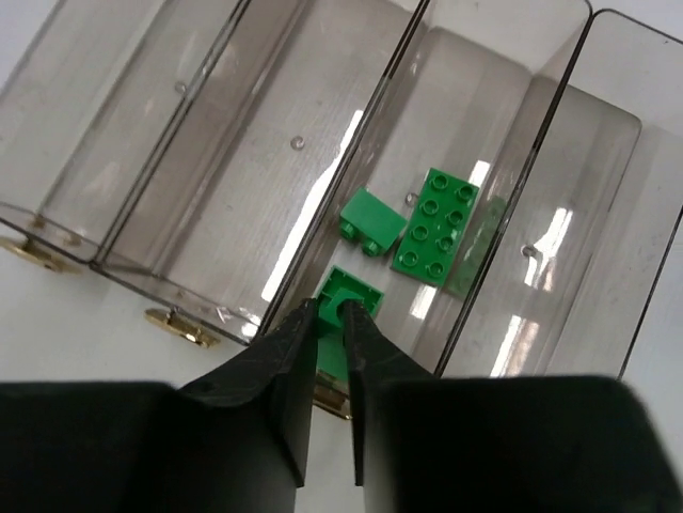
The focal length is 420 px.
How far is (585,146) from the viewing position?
26.2 cm

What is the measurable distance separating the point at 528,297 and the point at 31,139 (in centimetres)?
31.5

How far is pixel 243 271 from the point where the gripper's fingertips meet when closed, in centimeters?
11.0

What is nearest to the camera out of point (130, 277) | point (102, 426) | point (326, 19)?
point (102, 426)

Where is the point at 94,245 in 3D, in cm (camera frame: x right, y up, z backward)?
(-14.6, 1.0, -24.2)

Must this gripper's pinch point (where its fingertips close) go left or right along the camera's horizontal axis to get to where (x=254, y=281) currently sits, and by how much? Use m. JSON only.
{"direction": "left", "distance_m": 0.047}

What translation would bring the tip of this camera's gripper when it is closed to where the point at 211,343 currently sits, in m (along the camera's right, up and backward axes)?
(-0.058, -0.023, -0.050)

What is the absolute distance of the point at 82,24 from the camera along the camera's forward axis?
0.847ft

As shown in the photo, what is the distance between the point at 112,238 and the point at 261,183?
0.092 m

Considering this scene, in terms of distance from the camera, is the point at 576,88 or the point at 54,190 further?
the point at 576,88

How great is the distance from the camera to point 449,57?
0.265 m

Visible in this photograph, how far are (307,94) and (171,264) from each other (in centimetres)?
13.2

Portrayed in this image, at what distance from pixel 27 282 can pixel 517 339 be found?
29.0 centimetres

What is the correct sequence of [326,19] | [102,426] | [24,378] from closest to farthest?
1. [102,426]
2. [24,378]
3. [326,19]

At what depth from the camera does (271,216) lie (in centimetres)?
25.0

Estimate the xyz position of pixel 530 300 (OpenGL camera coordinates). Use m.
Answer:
(0.113, -0.023, -0.251)

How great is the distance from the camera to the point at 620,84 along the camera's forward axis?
263 mm

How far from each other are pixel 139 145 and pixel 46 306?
10.8 centimetres

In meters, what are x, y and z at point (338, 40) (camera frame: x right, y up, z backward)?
(-0.004, 0.141, -0.264)

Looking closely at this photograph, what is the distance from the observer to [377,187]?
25.4 cm

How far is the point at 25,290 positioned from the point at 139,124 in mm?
118

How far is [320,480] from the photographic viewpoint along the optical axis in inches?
9.28

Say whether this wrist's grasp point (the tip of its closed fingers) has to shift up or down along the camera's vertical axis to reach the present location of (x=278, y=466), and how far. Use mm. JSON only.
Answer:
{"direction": "down", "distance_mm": 21}

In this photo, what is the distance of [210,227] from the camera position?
0.812 feet

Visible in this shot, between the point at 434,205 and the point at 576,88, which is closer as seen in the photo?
the point at 434,205

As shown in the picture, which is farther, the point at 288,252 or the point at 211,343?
the point at 288,252

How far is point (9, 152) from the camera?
248 mm
